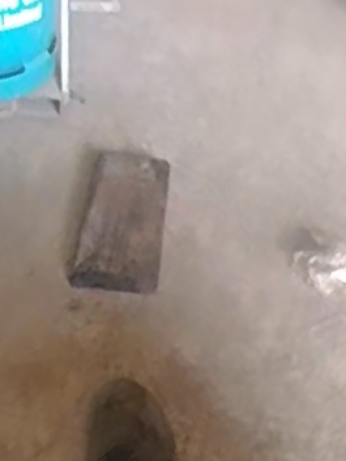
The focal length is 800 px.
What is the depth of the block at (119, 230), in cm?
120.8
